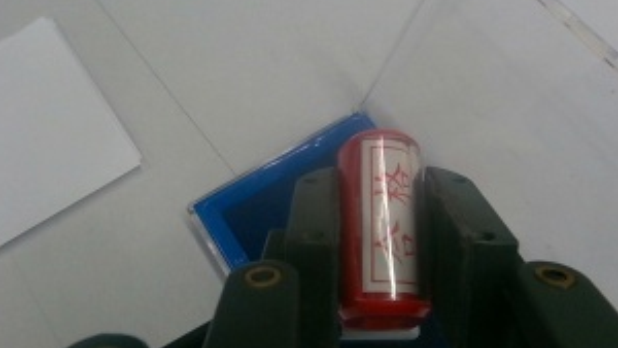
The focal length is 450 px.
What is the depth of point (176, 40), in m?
0.229
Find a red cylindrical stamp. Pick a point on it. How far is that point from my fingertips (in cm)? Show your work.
Where the fingertips would meet: at (376, 206), depth ≈ 11.2 cm
Red cylindrical stamp: at (382, 305), depth ≈ 8.5 cm
Forward = object depth − fingertip depth = 8.5 − 11.2 = -2.7 cm
Right of the fingertips ≈ -0.1 cm
Down from the fingertips ≈ 1.7 cm
Straight-line distance = √(forward² + right² + down²) = √((-2.7)² + (-0.1)² + 1.7²) = 3.2 cm
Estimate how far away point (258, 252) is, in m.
0.169
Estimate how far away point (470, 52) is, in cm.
23.5
